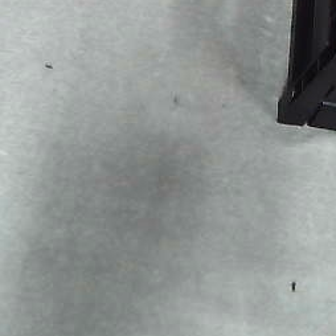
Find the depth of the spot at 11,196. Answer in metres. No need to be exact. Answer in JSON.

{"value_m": 0.32}

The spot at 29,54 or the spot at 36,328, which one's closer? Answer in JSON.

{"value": "spot at 36,328"}

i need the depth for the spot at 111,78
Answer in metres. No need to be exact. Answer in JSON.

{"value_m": 0.35}

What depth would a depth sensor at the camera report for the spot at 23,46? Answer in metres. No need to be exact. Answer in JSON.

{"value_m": 0.34}

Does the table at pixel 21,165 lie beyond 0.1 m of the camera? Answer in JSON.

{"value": true}

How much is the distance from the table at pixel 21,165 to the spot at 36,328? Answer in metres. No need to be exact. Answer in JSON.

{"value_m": 0.09}

